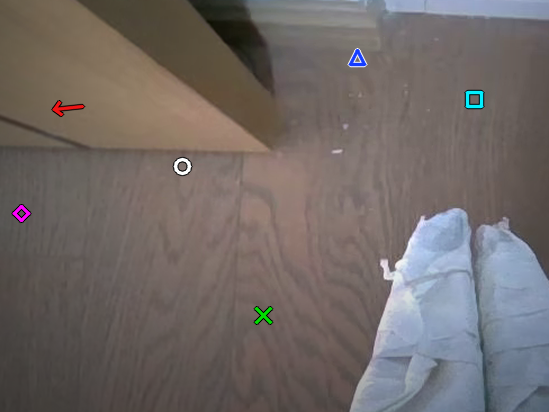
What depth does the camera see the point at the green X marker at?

about 24.8 inches

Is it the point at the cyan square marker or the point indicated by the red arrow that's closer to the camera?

the point indicated by the red arrow

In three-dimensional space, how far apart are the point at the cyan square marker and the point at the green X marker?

about 10.1 inches

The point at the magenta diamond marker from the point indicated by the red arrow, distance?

about 8.3 inches

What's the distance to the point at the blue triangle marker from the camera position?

about 24.9 inches

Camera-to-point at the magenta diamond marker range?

about 26.6 inches

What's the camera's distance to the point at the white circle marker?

about 25.6 inches

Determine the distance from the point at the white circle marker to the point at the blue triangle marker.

about 6.9 inches

